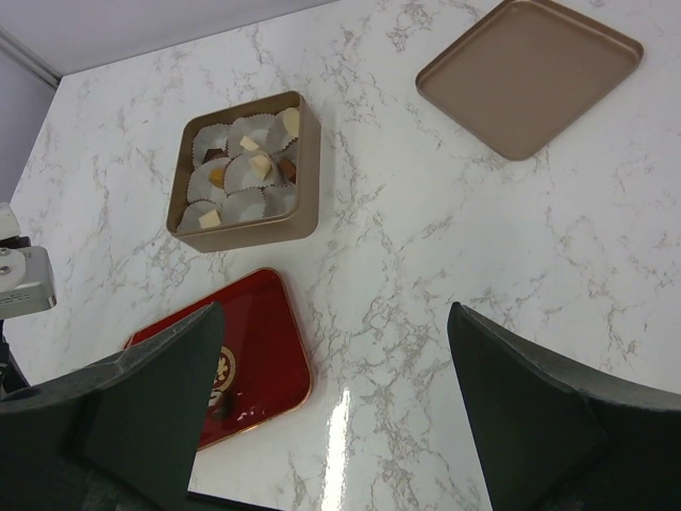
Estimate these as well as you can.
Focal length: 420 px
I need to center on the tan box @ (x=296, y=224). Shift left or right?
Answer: left
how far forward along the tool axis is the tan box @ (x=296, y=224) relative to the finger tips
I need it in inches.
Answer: approximately 10.2 in
